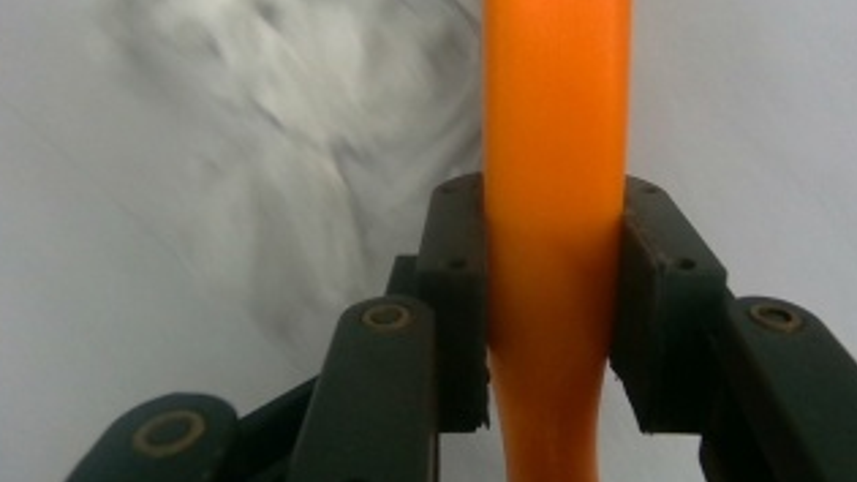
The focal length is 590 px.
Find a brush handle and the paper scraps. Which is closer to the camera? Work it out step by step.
Brush handle: at (556, 137), depth ~ 8.7 cm
Paper scraps: at (270, 39), depth ~ 15.7 cm
Compare the depths: 8.7 < 15.7
Closer to the camera: brush handle
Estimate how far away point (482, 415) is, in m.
0.080
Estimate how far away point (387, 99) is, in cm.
15.8
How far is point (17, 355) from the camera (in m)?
0.157
